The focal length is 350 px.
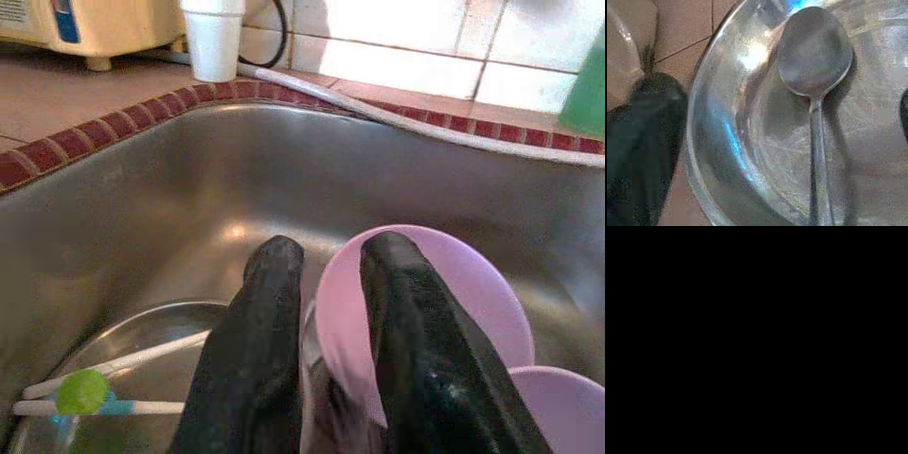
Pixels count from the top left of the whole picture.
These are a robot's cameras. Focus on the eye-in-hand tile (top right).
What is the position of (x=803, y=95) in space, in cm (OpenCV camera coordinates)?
(2.2, -0.8, 16.4)

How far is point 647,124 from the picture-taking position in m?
0.075

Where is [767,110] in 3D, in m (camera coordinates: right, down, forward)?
(0.005, -0.001, 0.174)

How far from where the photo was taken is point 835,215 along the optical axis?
13.2cm

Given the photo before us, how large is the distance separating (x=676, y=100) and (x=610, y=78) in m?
0.158

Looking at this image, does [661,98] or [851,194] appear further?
[851,194]

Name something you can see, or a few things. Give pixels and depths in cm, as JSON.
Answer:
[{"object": "shiny round steel dish", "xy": [904, 48], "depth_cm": 15.8}, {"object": "dull grey metal spoon", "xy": [816, 60], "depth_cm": 16.6}]

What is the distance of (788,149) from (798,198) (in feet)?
0.081

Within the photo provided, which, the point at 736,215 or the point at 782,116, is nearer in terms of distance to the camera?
the point at 736,215

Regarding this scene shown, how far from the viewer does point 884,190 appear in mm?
127

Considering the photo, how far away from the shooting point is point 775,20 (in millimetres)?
193

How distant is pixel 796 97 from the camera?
17.0cm

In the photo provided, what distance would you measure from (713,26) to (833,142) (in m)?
0.152

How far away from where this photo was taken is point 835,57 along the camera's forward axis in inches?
6.36

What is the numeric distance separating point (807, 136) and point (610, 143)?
10.1cm

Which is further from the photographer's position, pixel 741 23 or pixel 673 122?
pixel 741 23

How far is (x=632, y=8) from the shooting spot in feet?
0.834

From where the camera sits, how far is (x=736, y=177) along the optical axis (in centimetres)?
15.0
